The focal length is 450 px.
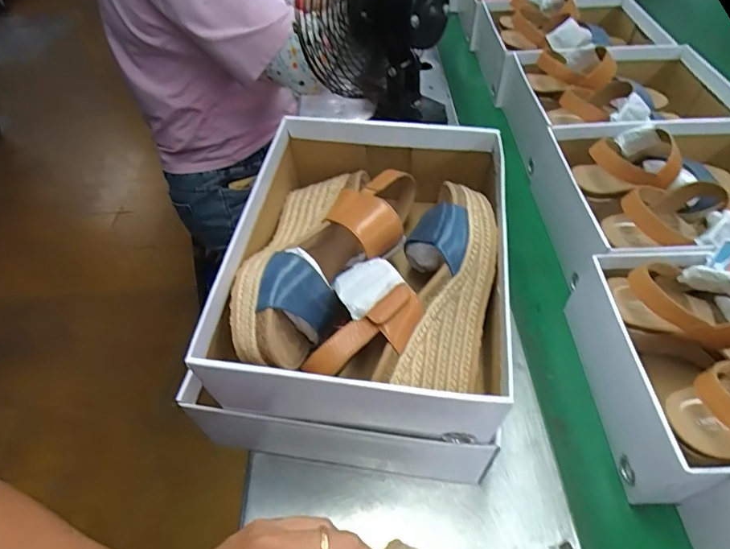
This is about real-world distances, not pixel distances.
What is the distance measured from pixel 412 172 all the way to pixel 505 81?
17.56 inches

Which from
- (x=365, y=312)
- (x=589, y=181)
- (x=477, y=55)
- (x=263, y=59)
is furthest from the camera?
(x=477, y=55)

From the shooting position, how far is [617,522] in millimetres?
409

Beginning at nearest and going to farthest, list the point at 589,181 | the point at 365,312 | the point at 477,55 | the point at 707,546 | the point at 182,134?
the point at 365,312
the point at 707,546
the point at 589,181
the point at 182,134
the point at 477,55

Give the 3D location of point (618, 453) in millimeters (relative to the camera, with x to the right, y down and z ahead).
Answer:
(240, 169, 434)

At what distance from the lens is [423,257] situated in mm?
396

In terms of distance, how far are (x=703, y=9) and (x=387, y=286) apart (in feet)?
4.890

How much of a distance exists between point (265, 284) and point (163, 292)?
1481 millimetres

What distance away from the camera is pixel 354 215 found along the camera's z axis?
1.300 ft

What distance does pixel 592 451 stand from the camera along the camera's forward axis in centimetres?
44.4

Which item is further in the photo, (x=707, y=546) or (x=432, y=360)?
(x=707, y=546)

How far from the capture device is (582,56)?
2.436ft

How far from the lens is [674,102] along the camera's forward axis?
0.764 metres

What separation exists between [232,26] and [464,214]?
17.45 inches

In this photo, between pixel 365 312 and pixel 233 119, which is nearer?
pixel 365 312

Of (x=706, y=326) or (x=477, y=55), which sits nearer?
(x=706, y=326)

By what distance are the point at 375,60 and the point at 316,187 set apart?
0.852 feet

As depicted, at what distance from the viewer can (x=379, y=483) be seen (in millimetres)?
436

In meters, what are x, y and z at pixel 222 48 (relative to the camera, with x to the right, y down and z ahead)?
(-0.207, -0.327, 0.644)

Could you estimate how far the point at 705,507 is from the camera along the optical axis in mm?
397

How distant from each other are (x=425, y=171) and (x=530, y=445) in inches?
11.51

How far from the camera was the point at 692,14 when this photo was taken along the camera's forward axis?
1.200 m

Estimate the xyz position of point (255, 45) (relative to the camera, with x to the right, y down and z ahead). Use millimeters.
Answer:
(-156, -326, 632)
